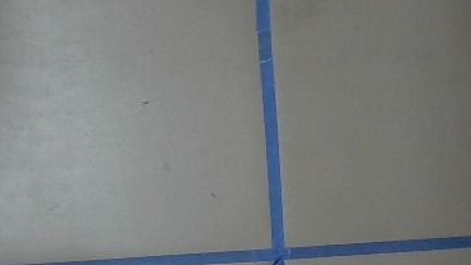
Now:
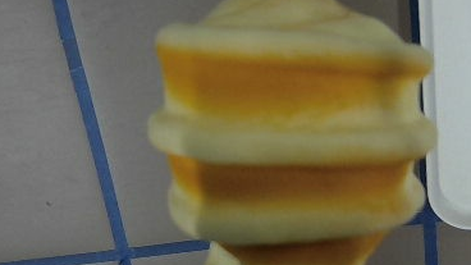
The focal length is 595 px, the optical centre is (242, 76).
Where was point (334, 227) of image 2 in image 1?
moved
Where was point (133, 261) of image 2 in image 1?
[288, 263]
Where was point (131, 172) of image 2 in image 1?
[301, 168]
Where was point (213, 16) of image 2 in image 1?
moved
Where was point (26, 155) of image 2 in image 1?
[201, 143]
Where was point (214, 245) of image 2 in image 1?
moved
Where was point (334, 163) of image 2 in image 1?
out of view
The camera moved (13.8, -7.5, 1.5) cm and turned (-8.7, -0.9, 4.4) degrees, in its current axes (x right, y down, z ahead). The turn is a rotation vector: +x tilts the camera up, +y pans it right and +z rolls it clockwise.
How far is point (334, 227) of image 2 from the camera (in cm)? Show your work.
In image 1: it moved, so can't triangulate
Estimated depth ≈ 12.4 cm
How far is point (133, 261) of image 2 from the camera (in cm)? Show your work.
In image 1: (288, 263)
Lens distortion: small
Corrected for the turn = (288, 263) rotated by (8.7, 0.9, -4.4) degrees = (306, 164)
Disparity in x = 306 - 133 = 173 px
Pixels from centre = 306 - 242 = 64 px
Depth = (focal length × move right - pixels from centre × move ahead) / disparity = (595 × 13.8 - 64 × 1.5) / 173 = (8211 - 96) / 173 = 8115 / 173 = 46.9 cm
